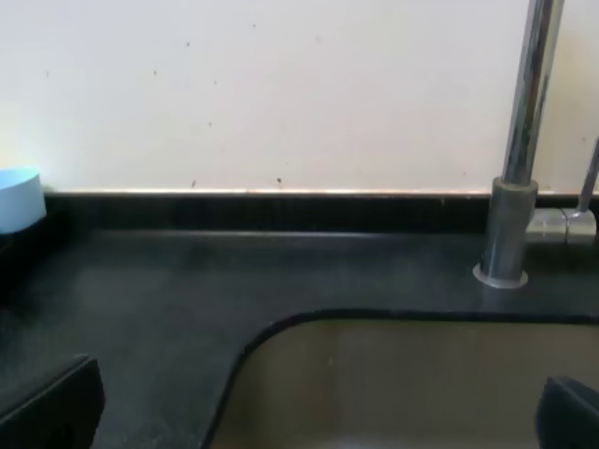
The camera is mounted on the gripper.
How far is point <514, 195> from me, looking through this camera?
366 mm.

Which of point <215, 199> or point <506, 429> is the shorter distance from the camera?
Point <506, 429>.

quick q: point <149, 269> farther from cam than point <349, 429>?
Yes.

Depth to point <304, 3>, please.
426 mm.

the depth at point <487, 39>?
419 mm.

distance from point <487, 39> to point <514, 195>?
160 mm.

